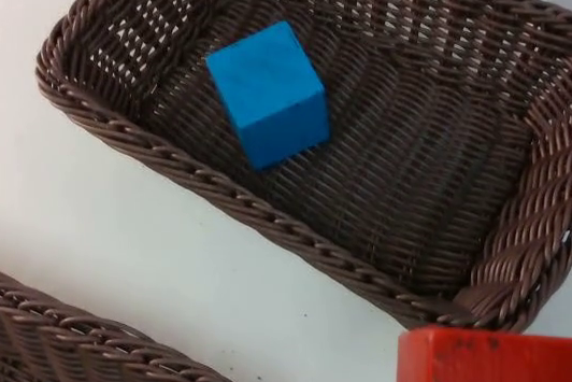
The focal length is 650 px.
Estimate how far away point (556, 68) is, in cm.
36.2
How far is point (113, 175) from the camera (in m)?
0.41
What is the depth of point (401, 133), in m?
0.39
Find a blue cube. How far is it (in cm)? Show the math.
Location: (271, 90)
Endpoints: (246, 38), (299, 151)
Apparent span = sqrt((299 - 246)^2 + (151 - 38)^2) = 125 px
Actual span: about 6.7 cm
Depth = focal length * actual span / apparent span = 650 * 6.7 / 125 = 34.8 cm
